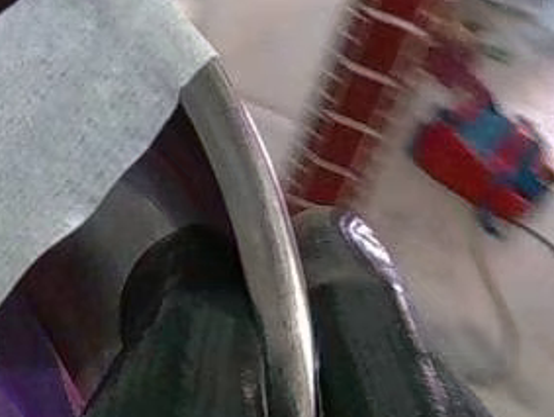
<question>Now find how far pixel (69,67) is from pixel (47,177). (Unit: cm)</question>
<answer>1.3 cm</answer>
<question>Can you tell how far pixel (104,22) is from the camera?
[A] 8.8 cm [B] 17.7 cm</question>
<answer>A</answer>
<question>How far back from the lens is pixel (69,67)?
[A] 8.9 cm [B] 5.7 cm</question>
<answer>A</answer>
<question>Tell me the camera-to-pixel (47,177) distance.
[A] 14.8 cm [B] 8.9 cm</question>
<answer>B</answer>
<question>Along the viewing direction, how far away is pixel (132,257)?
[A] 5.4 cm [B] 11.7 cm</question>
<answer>B</answer>
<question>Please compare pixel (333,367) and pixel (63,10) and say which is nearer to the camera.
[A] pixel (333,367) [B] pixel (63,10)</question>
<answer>A</answer>
